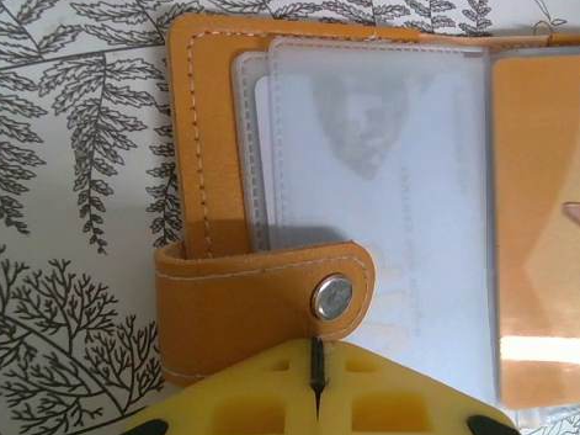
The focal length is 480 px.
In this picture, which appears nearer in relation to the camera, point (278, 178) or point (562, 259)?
point (278, 178)

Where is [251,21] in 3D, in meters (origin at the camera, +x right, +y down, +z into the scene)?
(-0.007, -0.038, 0.092)

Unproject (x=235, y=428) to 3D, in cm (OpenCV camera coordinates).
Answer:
(-0.8, 3.2, 7.4)

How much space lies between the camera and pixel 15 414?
0.272 ft

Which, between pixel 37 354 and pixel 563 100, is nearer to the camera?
pixel 37 354

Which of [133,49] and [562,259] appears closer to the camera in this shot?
[133,49]

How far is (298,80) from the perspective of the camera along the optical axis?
9.3 cm

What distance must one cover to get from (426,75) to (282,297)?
0.058 m

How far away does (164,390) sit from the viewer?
0.093 m

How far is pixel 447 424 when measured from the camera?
0.206ft

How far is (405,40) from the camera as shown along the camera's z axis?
0.363 ft

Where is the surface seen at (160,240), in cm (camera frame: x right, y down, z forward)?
(-2.4, 0.4, 9.2)

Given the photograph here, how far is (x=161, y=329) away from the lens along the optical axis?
84 millimetres

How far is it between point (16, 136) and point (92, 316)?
0.034m

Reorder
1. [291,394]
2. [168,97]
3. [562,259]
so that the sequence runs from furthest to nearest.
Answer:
[562,259] → [168,97] → [291,394]

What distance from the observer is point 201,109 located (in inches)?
3.46

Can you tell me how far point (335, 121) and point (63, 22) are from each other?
5.3 cm

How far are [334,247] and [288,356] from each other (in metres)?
0.021

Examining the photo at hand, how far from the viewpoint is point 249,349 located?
0.283 feet

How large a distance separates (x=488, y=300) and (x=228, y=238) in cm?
6.5

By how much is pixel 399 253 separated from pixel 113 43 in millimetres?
70

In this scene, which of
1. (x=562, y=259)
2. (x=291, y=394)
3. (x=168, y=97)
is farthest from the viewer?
(x=562, y=259)

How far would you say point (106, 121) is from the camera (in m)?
0.087
